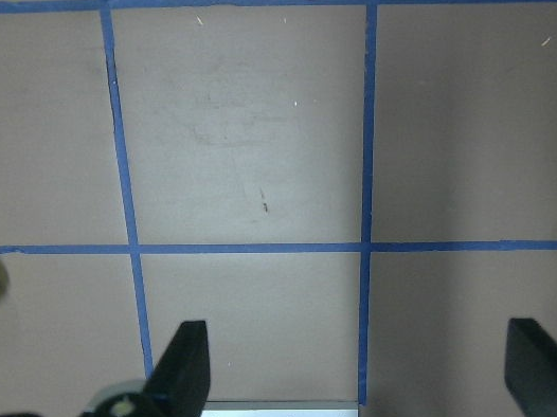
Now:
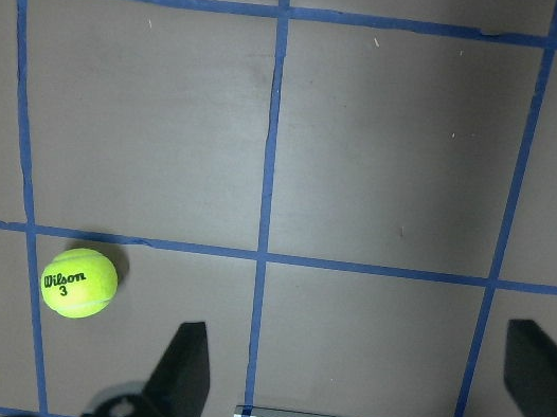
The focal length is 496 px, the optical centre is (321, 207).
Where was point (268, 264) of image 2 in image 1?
[142, 256]
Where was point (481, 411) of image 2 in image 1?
[383, 377]
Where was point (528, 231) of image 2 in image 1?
[390, 190]
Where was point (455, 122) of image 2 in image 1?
[295, 90]
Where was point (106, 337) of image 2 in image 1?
[0, 349]
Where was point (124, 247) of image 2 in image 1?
out of view
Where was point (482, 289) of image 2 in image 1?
[357, 254]
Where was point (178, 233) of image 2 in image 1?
[48, 236]
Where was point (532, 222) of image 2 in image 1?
[392, 181]
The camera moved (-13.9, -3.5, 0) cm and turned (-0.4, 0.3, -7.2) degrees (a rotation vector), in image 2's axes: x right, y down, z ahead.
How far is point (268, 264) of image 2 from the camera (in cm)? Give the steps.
Match in image 1: (142, 256)
Lens distortion: small
Corrected for the turn = (142, 256) rotated by (0.4, -0.3, 7.2) degrees = (135, 230)
Parallax in x = 135 - 268 = -133 px
Pixels from centre = 135 - 321 = -186 px
Depth = (focal length × move right - pixels from centre × move ahead) / parallax = (496 × (-13.9) - (-186) × 0) / (-133) = (-6894.4 - 0) / (-133) = -6894.4 / (-133) = 51.8 cm
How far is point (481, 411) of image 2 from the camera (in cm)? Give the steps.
Match in image 1: (383, 377)
Lens distortion: small
Corrected for the turn = (383, 377) rotated by (0.4, -0.3, 7.2) degrees = (359, 379)
Parallax in x = 359 - 481 = -122 px
Pixels from centre = 359 - 321 = 38 px
Depth = (focal length × move right - pixels from centre × move ahead) / parallax = (496 × (-13.9) - 38 × 0) / (-122) = (-6894.4 - 0) / (-122) = -6894.4 / (-122) = 56.5 cm
